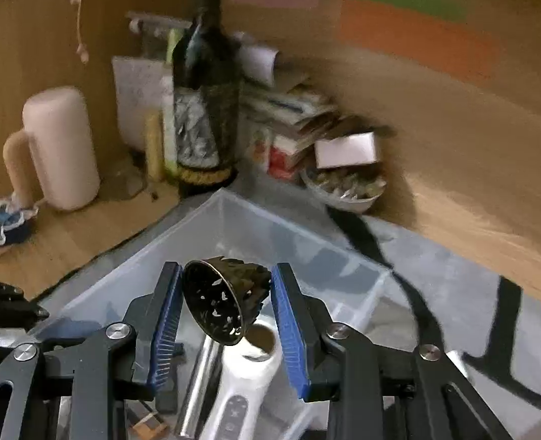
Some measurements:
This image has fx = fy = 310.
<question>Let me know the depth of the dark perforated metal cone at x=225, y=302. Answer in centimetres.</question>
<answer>11.9 centimetres</answer>
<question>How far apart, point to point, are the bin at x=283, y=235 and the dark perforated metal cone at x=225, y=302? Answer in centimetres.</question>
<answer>14.5 centimetres</answer>
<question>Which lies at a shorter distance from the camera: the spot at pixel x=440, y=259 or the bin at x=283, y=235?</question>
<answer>The bin at x=283, y=235</answer>
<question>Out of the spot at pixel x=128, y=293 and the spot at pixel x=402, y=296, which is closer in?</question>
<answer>The spot at pixel x=128, y=293</answer>
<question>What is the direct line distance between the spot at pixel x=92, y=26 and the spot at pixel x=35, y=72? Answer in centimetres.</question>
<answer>9.9 centimetres</answer>
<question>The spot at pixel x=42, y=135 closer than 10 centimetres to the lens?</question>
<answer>No</answer>
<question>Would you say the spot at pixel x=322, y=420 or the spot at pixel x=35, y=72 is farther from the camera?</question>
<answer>The spot at pixel x=35, y=72</answer>
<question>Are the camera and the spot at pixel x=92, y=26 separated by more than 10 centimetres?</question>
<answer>Yes</answer>
